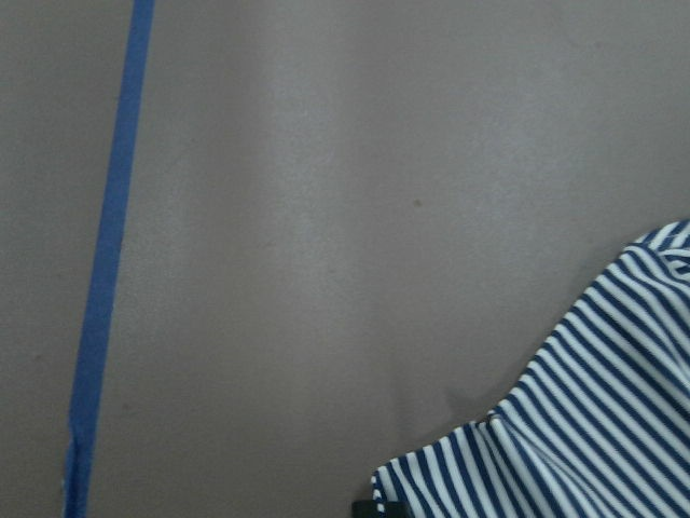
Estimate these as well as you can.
1. Okay, the spot at <19, 484> versus the spot at <9, 71>: which one's closer to the camera?
spot at <19, 484>
2. Is the spot at <182, 370> in front of the spot at <57, 135>, as seen from the camera? True or false?
True
3. Measure the spot at <73, 405> to the spot at <57, 135>, straight line. [m]
0.11
4. For this image, determine the depth of the spot at <378, 446>. [m]
0.17
